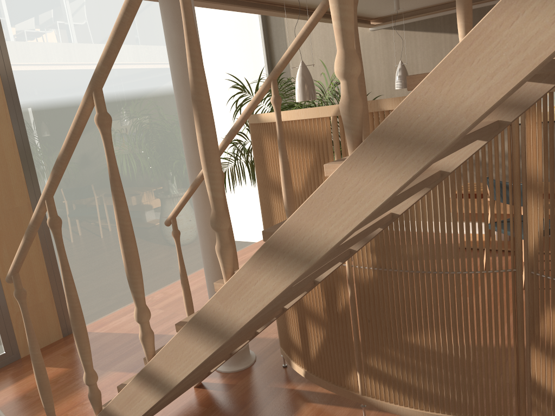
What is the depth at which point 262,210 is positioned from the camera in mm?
2934

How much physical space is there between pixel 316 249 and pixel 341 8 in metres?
0.51

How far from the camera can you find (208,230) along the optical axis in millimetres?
3025

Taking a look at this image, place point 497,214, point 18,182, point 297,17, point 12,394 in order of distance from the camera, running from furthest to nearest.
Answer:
1. point 297,17
2. point 18,182
3. point 12,394
4. point 497,214

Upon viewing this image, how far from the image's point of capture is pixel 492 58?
0.79 m

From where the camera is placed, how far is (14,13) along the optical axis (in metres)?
3.71

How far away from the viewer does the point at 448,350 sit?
2196 mm

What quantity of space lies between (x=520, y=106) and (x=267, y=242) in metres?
1.04

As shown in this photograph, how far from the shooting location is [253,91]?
6109mm

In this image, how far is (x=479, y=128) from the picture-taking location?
57.3 inches

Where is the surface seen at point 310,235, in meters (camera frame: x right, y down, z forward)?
(0.07, 0.06, 1.10)

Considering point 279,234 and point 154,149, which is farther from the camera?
point 154,149

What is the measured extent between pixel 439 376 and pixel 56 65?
3.70 m

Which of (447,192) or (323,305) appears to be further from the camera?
(323,305)

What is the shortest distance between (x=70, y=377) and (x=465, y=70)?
135 inches

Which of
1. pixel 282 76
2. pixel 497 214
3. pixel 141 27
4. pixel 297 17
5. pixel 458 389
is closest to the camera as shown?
pixel 497 214

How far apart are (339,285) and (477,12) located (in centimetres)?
379

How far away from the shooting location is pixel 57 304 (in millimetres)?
4023

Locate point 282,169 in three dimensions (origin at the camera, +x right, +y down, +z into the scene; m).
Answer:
(0.02, -0.18, 2.25)

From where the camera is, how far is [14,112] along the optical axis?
3.71 meters

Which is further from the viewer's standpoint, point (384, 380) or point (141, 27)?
point (141, 27)

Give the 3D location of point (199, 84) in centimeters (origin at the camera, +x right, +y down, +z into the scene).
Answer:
(-19, -31, 120)

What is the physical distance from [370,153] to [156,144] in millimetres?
4179
